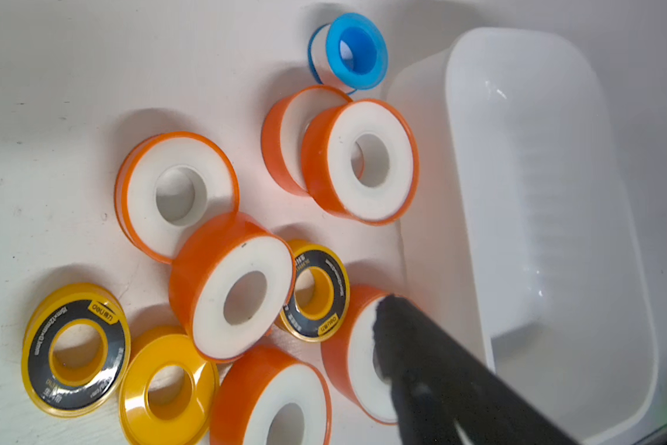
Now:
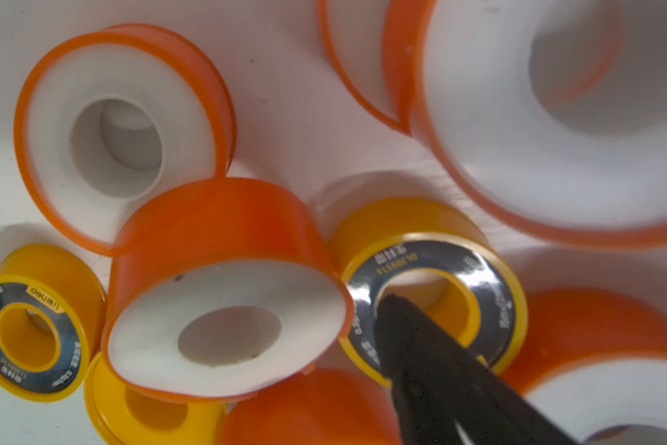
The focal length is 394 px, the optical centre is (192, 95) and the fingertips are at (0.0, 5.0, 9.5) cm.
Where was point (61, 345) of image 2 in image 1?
[107, 353]
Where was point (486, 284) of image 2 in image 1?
[335, 274]
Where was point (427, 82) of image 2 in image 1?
[326, 164]
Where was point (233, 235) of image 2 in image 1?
[257, 228]
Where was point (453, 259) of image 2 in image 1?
[324, 261]
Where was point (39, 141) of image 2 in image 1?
[135, 189]
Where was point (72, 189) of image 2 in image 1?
[151, 220]
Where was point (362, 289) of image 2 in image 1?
[290, 280]
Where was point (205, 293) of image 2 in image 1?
[248, 260]
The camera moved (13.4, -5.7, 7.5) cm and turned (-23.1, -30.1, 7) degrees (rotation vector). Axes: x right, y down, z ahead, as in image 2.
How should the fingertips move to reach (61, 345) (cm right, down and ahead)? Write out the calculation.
In image 1: (107, 353)
Lens distortion: small
Corrected for the turn = (107, 353) rotated by (23.1, 30.1, -7) degrees = (339, 164)
Parallax in x = 339 - 61 = 278 px
Pixels from centre = 339 - 192 = 147 px
Depth = (focal length * move right - pixels from centre * move ahead) / parallax = (394 * 13.4 - 147 * 7.5) / 278 = (5279.6 - 1102.5) / 278 = 4177.1 / 278 = 15.0 cm
Right of the camera: about -5.0 cm
Down from the camera: about 8.9 cm
Offset = (right, down, depth) - fingertips = (-5.0, 8.9, 15.0) - (0.0, 5.0, 9.5) = (-5.0, 3.9, 5.5) cm
Would the fingertips close on that exact spot? no
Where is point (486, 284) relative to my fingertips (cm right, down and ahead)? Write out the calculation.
In image 1: (335, 274)
Lens distortion: small
Corrected for the turn = (335, 274) rotated by (23.1, 30.1, -7) degrees = (645, 99)
Parallax in y = 99 - 284 = -185 px
Pixels from centre = 99 - 95 = 4 px
Depth = (focal length * move down - pixels from centre * move ahead) / parallax = (394 * (-5.7) - 4 * 7.5) / (-185) = (-2245.8 - 30) / (-185) = -2275.8 / (-185) = 12.3 cm
Right of the camera: about 9.2 cm
Down from the camera: about 5.5 cm
Offset = (right, down, depth) - fingertips = (9.2, 5.5, 12.3) - (0.0, 5.0, 9.5) = (9.2, 0.5, 2.8) cm
Would the fingertips close on that exact spot? no
